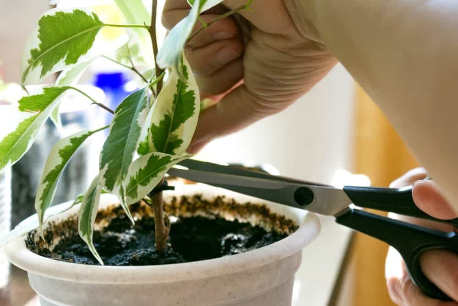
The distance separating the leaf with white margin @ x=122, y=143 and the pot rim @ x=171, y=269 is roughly 6 cm.
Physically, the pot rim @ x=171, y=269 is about 13 cm in length.
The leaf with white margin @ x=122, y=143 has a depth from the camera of 31 cm.
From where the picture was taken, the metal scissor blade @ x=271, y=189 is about 37 cm away.
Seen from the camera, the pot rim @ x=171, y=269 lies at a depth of 30 cm.
